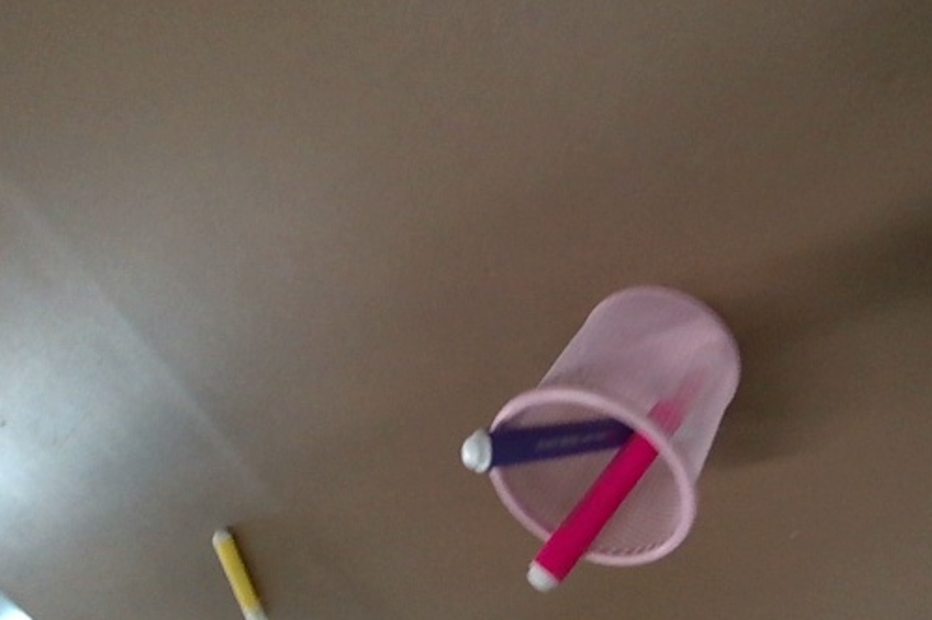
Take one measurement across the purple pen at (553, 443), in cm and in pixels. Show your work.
True span ≈ 6.7 cm
Endpoints: (461, 453), (628, 436)
Apparent span = √((628 − 461)² + (453 − 436)²) = 168 px
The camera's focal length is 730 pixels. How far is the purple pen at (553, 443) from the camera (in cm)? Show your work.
Depth = focal length × true span / apparent span = 730 × 6.7 / 168 = 29.1 cm
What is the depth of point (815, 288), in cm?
30.3
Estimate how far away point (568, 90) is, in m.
0.298
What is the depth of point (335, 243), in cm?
40.0
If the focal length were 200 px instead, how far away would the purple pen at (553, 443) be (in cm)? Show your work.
Depth = focal length × true span / apparent span = 200 × 6.7 / 168 = 8.0 cm
